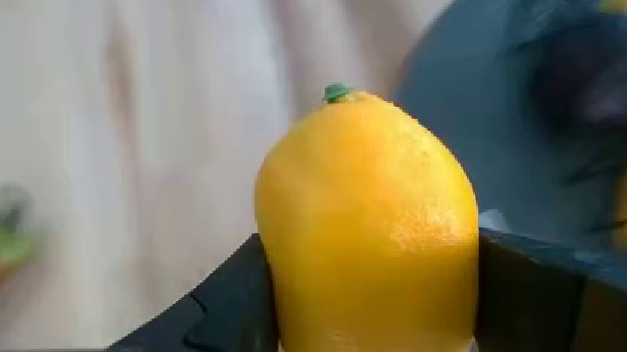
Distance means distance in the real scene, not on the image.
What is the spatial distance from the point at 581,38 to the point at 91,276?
0.282 m

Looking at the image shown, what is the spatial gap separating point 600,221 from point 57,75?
0.330 metres

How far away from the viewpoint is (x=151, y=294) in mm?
263

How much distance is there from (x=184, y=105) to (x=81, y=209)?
8.4cm

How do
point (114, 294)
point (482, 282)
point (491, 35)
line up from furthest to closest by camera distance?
point (491, 35) > point (114, 294) > point (482, 282)

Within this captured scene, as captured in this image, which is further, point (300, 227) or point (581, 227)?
point (581, 227)

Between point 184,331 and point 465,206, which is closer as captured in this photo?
point 184,331

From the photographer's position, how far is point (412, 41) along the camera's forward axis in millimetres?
295

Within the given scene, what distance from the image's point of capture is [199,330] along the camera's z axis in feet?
0.205

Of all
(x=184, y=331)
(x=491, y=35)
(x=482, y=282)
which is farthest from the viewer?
(x=491, y=35)

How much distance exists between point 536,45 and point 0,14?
0.339 m

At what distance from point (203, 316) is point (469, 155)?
236mm

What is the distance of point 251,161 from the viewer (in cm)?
28.0

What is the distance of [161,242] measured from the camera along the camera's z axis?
270 mm

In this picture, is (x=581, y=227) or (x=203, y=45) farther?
(x=203, y=45)

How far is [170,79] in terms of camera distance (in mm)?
294

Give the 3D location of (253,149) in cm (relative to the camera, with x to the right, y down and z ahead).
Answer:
(-3.5, -1.5, 28.2)

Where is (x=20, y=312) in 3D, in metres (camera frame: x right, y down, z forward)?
(-0.158, 0.074, 0.262)

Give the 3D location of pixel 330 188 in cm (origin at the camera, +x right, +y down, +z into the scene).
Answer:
(0.3, 0.2, 8.7)

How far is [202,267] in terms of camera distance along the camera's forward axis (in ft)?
0.871

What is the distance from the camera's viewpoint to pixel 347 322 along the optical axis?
85 mm

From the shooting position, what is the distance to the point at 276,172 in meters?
0.095

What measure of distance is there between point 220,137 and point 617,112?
207 mm
